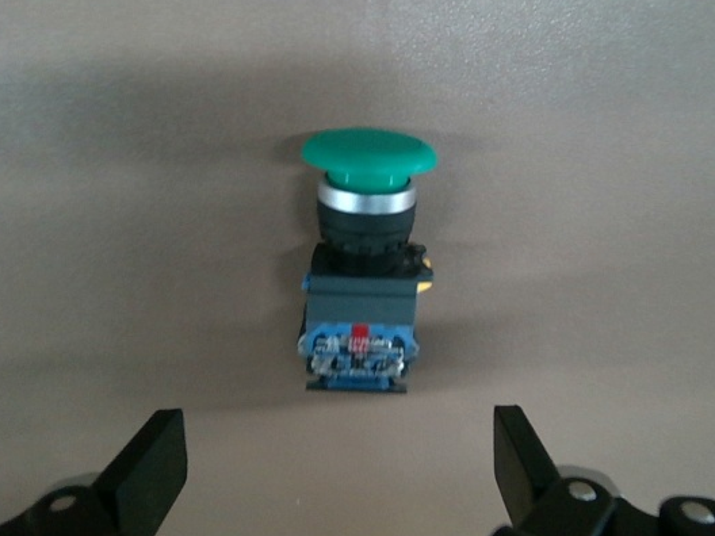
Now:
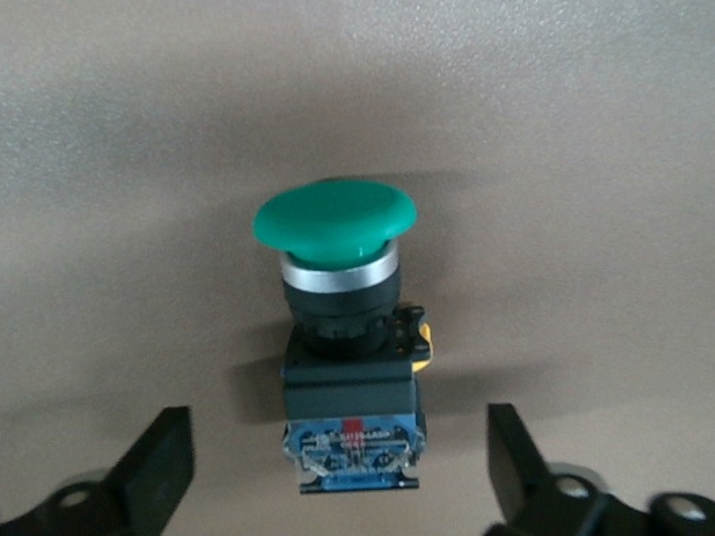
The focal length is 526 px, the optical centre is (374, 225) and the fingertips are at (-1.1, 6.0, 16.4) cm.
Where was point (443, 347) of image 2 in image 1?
[435, 287]
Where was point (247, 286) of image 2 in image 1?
[274, 210]
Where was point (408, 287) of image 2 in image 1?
[415, 228]
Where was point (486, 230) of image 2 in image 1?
[485, 189]
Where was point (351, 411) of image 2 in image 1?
[361, 318]
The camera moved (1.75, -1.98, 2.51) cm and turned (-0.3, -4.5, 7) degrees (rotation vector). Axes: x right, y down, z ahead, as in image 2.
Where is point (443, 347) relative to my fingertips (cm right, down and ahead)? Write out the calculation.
Same point in image 1: (435, 287)
Lens distortion: small
With the camera's turn undone = (435, 287) rotated by (0.3, 4.5, -7) degrees = (484, 274)
Disparity in y = 274 - 347 = -73 px
Pixels from centre = 274 - 225 = 49 px
Depth = (focal length * move down - pixels from centre * move ahead) / disparity = (526 * (-1.98) - 49 * 2.51) / (-73) = (-1041.48 - 122.99) / (-73) = -1164.47 / (-73) = 16.0 cm
Right of the camera = (x - centre x) * depth / focal length = (443 - 374) * 16.0 / 526 = 2.1 cm
Down from the camera = (y - centre y) * depth / focal length = (347 - 225) * 16.0 / 526 = 3.7 cm
From the fingertips = (right, down, depth) - fingertips = (2.1, 3.7, 16.0) - (-1.1, 6.0, 16.4) = (3.2, -2.3, -0.4) cm
Between the fingers? no
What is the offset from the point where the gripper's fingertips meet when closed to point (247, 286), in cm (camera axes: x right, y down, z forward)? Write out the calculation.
Same point in image 1: (274, 210)
Lens distortion: small
With the camera's turn undone = (274, 210) rotated by (0.3, 4.5, -7) degrees = (315, 217)
Disparity in y = 217 - 286 = -69 px
Pixels from centre = 217 - 225 = -8 px
Depth = (focal length * move down - pixels from centre * move ahead) / disparity = (526 * (-1.98) - (-8) * 2.51) / (-69) = (-1041.48 - (-20.08)) / (-69) = -1021.4 / (-69) = 14.8 cm
Right of the camera = (x - centre x) * depth / focal length = (247 - 374) * 14.8 / 526 = -3.6 cm
Down from the camera = (y - centre y) * depth / focal length = (286 - 225) * 14.8 / 526 = 1.7 cm
From the fingertips = (right, down, depth) - fingertips = (-3.6, 1.7, 14.8) - (-1.1, 6.0, 16.4) = (-2.5, -4.3, -1.6) cm
Between the fingers? no
